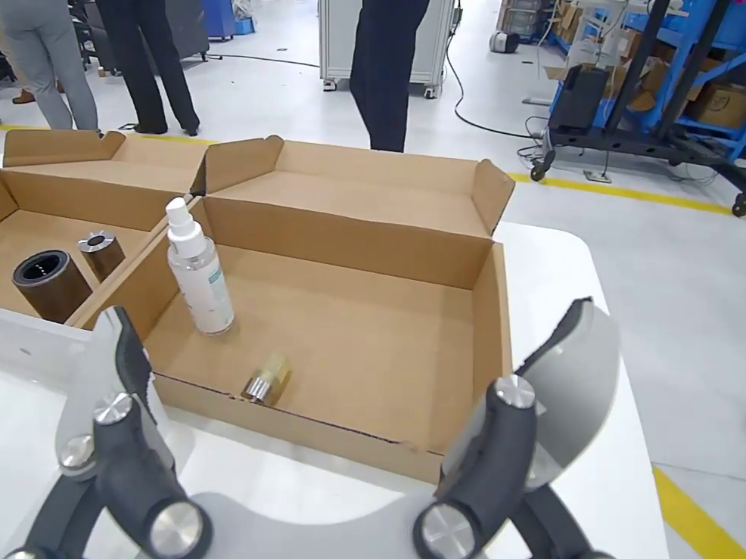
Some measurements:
Prompt: the small white spray bottle located at (x=194, y=263), width
Response: around 3.9 centimeters

Prompt: nearer the camera? the cardboard box located at (x=362, y=265) or the small white spray bottle located at (x=194, y=263)
Response: the small white spray bottle

Prompt: Estimate depth: the short metal cylinder located at (x=50, y=280).
Response: around 31.7 centimeters

Prompt: How distant is the small white spray bottle located at (x=194, y=263) from the short metal cylinder located at (x=50, y=280)?
Response: around 14.2 centimeters

